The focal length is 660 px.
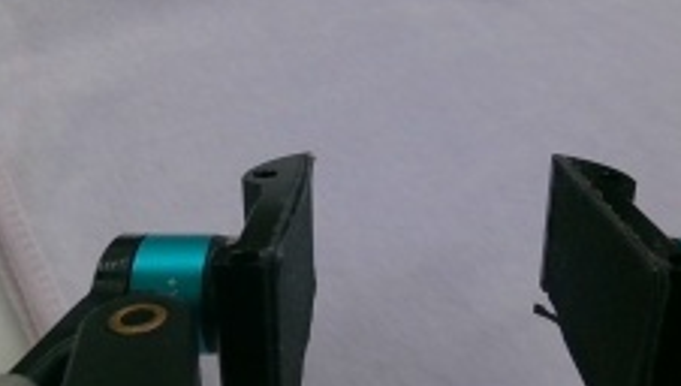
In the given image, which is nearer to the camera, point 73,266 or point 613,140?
point 73,266

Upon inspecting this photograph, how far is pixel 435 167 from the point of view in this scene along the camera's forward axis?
0.19 m

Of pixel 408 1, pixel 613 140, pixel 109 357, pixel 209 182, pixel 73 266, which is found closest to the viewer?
pixel 109 357

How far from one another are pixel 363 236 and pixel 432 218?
0.02 m

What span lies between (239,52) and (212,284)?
142mm

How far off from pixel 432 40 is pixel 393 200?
77 millimetres

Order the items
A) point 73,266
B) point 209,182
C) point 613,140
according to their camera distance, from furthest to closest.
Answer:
point 613,140
point 209,182
point 73,266

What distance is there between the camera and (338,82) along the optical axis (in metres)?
0.20

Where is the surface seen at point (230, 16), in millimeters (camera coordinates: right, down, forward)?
(-36, -57, 213)

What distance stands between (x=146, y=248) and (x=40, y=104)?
0.368ft

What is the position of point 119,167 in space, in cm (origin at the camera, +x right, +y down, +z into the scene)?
(-5.5, -0.6, 16.6)

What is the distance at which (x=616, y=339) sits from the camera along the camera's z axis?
77mm

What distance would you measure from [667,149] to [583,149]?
1.37 inches

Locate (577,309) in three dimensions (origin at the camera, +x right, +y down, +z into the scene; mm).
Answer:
(33, 16, 89)

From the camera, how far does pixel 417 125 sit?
0.20 meters

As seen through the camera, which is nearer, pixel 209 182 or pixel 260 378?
pixel 260 378

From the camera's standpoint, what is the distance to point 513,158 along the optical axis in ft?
0.66

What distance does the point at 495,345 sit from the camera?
15.7cm

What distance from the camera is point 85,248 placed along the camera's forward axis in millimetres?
150

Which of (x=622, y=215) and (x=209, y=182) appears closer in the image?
(x=622, y=215)

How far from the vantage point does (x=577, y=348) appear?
0.292 ft

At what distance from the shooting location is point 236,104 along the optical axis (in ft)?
0.62
